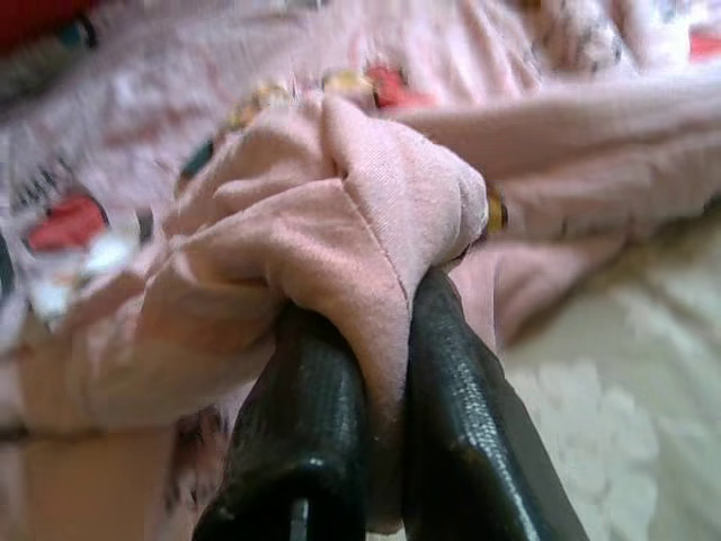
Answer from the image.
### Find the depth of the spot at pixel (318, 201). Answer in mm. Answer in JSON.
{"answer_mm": 72}

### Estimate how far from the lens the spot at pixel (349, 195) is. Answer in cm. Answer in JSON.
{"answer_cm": 6.9}

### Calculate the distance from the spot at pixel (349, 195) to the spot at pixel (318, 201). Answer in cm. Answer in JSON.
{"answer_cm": 0.6}

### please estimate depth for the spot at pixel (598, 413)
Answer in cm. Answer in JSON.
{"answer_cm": 27.8}

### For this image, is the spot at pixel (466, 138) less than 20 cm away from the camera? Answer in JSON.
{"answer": false}

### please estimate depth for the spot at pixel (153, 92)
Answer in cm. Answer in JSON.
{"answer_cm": 43.5}

